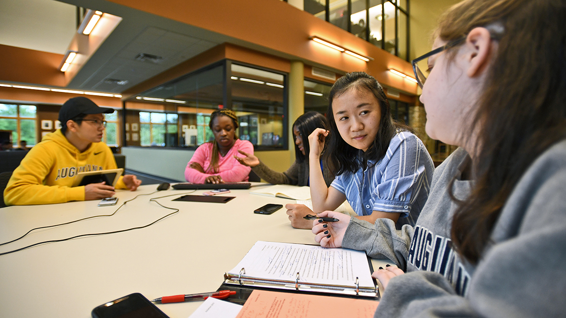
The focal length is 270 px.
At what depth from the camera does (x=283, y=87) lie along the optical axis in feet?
16.6

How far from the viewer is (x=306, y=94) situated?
5.34 meters

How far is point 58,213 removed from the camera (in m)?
1.32

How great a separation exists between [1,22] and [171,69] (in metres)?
4.41

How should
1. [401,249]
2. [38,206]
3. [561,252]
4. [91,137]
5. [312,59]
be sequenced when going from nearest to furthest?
[561,252] < [401,249] < [38,206] < [91,137] < [312,59]

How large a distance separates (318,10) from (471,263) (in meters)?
5.97

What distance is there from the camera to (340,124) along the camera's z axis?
1187 millimetres

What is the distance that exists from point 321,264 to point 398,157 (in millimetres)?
542

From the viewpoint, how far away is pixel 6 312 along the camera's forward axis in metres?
0.54

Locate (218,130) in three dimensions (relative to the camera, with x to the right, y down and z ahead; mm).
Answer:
(-641, -287, 2654)

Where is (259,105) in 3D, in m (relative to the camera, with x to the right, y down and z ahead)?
(-0.43, -0.96, 4.78)

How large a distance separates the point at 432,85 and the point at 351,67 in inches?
240

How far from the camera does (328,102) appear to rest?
1.33 meters

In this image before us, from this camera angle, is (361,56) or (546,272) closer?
(546,272)

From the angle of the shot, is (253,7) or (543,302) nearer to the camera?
(543,302)

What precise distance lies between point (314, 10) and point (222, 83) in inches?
99.6

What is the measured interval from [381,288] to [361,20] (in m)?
7.38

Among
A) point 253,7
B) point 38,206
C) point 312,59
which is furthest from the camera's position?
point 312,59

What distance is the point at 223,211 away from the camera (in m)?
1.36

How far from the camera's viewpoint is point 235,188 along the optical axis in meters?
2.01

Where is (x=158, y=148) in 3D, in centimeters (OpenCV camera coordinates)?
(-305, -27, 652)

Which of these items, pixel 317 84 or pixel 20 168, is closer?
pixel 20 168

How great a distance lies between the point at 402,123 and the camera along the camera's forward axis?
4.16 feet
